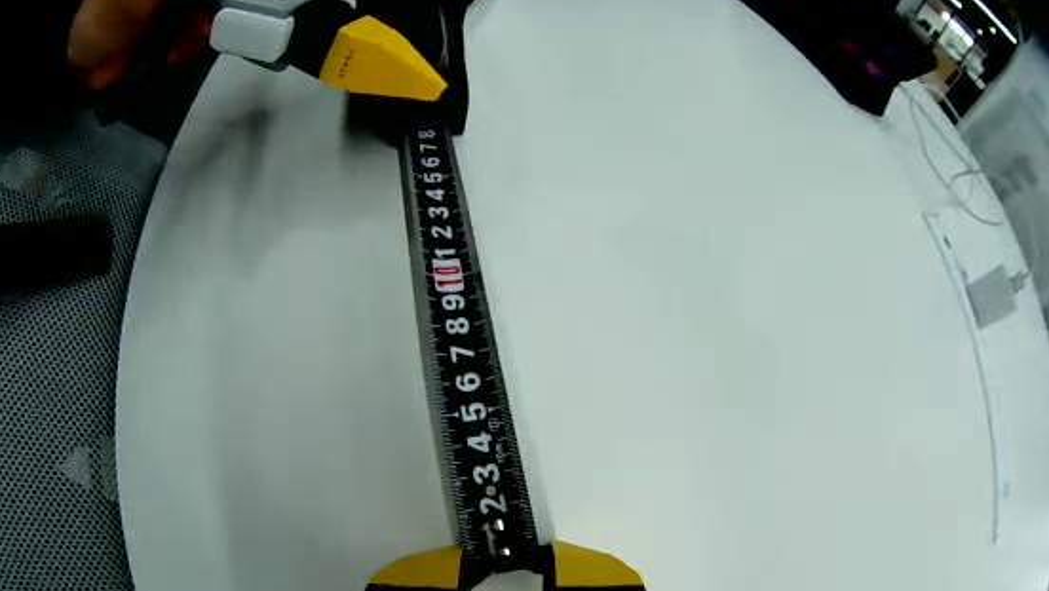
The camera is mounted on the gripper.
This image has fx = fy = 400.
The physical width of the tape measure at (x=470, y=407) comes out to 2 cm.
